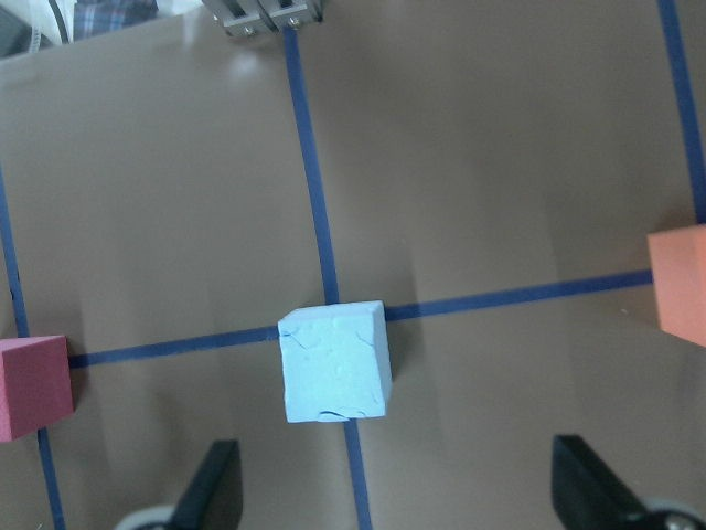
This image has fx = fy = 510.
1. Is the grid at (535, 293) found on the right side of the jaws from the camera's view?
Yes.
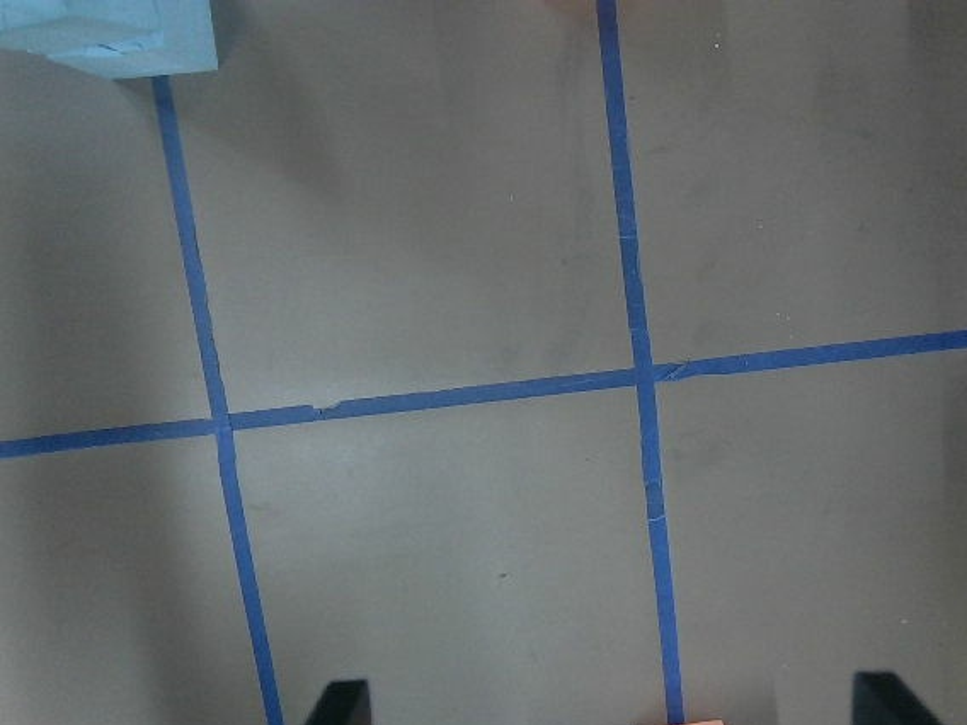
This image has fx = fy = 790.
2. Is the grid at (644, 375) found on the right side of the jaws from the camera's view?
Yes.
